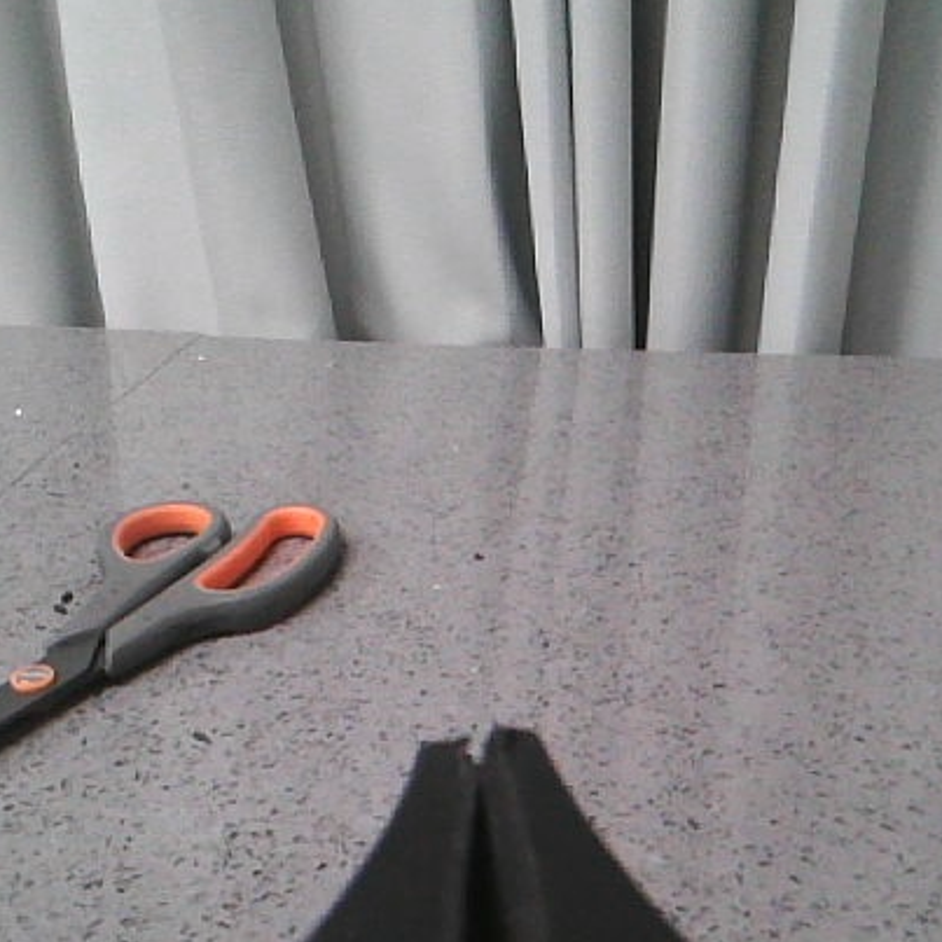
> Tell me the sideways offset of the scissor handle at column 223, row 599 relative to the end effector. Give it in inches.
left: 2.9 in
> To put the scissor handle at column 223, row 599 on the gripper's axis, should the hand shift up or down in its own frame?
down
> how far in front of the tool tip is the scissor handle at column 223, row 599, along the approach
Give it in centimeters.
19.9 cm
